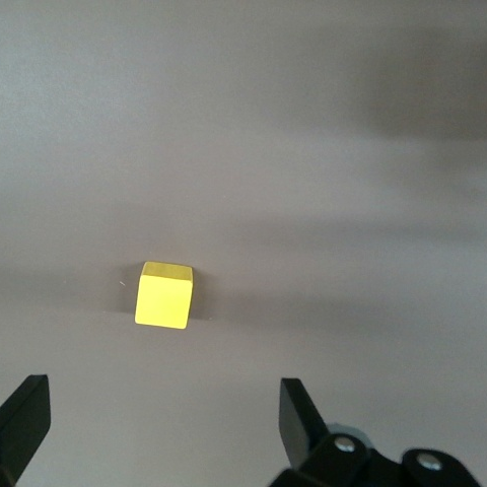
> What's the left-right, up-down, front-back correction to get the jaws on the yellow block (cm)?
1.4 cm to the left; 0.0 cm up; 20.4 cm forward.
